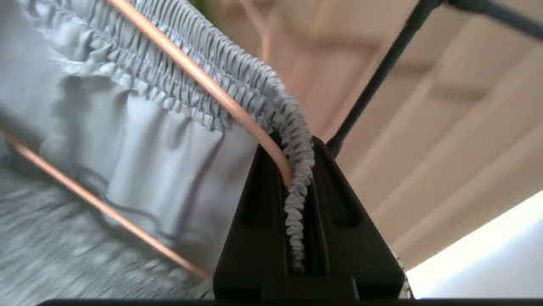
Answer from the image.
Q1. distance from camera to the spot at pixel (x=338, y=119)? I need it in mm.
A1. 756 mm.

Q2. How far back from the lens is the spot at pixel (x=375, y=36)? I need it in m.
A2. 0.596 m.

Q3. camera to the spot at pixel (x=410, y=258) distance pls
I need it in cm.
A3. 125.9 cm.

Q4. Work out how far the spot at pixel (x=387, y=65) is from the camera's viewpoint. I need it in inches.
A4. 17.1 in.

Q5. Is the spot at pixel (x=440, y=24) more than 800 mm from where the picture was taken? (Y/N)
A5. N.

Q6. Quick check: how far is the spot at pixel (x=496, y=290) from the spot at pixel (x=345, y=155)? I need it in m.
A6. 0.704 m.

